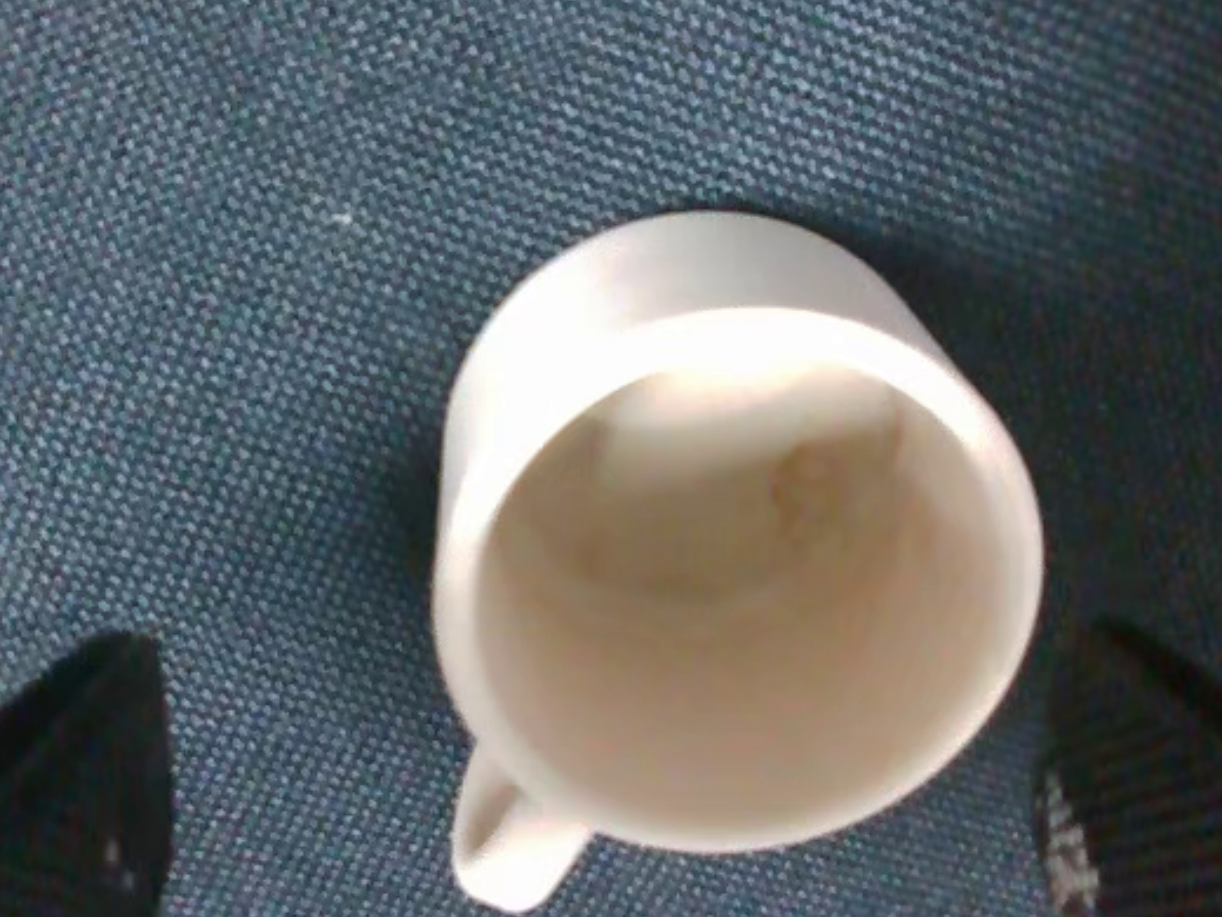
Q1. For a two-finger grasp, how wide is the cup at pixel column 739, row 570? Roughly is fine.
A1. around 5cm

